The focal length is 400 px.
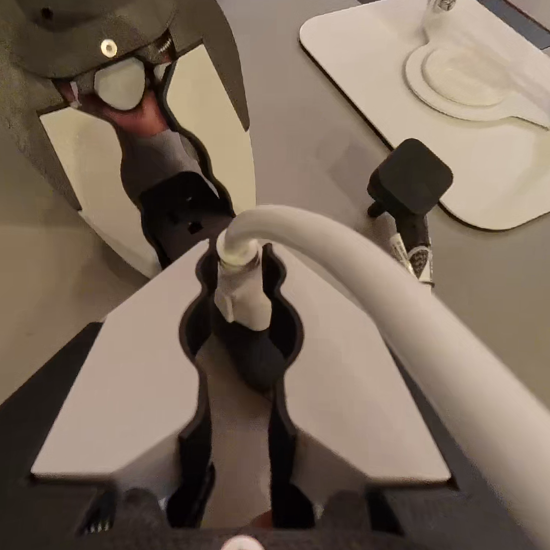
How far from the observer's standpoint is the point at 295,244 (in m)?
0.085

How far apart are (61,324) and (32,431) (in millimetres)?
145

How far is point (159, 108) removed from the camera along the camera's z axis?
0.200 meters

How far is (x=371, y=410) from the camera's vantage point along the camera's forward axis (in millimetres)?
76

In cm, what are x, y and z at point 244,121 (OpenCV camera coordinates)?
(-1.5, -7.1, 18.9)

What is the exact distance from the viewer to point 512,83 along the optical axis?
1.005 feet

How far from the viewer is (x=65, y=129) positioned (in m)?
0.162

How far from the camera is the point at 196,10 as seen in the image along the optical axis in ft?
0.549

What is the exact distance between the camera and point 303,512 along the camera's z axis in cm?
16.5

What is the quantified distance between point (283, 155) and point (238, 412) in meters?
0.164

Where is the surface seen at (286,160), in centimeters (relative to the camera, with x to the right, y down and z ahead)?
(0.5, -7.3, 26.4)

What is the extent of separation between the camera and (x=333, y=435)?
7.0 centimetres

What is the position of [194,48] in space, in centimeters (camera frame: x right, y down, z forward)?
(-3.5, -9.6, 17.2)

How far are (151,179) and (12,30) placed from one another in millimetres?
109

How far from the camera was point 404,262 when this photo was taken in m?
0.204
